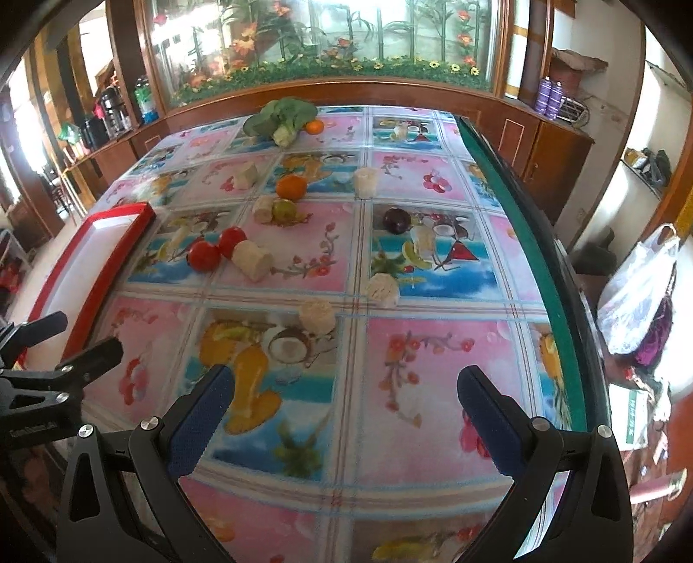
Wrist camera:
For a two-finger grasp, how wide is the dark purple fruit near (395, 219)? Round it. -> 3 cm
